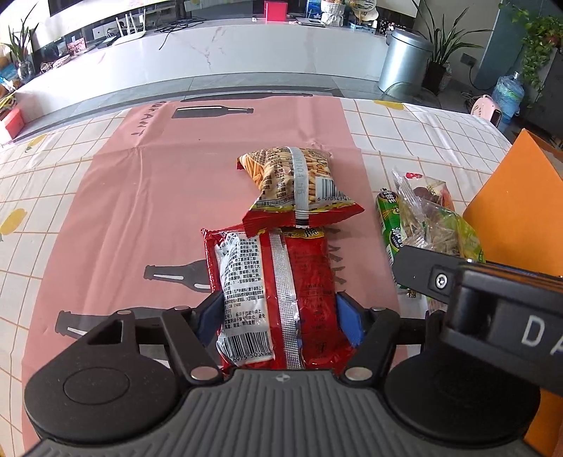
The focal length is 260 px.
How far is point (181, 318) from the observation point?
0.090 m

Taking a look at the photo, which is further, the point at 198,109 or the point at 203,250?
the point at 198,109

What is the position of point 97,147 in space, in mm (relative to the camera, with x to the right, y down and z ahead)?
(-230, -110, 254)

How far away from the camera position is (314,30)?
3.673ft

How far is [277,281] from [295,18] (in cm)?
169.8

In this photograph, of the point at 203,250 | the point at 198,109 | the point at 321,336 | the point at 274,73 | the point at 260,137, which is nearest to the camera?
the point at 321,336

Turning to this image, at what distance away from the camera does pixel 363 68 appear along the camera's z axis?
4.337ft

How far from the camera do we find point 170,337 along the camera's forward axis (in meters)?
0.076

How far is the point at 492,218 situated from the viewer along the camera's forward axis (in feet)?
0.589

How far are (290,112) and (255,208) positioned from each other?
0.630 feet

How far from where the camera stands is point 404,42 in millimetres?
1000

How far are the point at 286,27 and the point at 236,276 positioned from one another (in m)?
1.496

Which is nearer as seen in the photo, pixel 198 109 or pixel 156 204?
pixel 156 204

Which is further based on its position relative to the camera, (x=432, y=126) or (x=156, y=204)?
(x=432, y=126)

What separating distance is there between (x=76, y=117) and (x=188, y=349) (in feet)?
5.591

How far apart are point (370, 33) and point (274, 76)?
2.144 feet

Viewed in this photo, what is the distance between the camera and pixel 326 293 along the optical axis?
0.146 m

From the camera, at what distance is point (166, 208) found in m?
0.208

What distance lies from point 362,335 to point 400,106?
1.234 ft

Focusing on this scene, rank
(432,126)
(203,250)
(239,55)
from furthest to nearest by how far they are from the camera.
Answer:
1. (239,55)
2. (432,126)
3. (203,250)

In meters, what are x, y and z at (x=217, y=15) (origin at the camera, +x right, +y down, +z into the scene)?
(-0.403, -1.380, 1.177)

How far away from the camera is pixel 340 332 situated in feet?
0.452

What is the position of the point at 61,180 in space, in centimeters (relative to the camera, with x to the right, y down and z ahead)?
(-25.9, -6.4, 22.2)
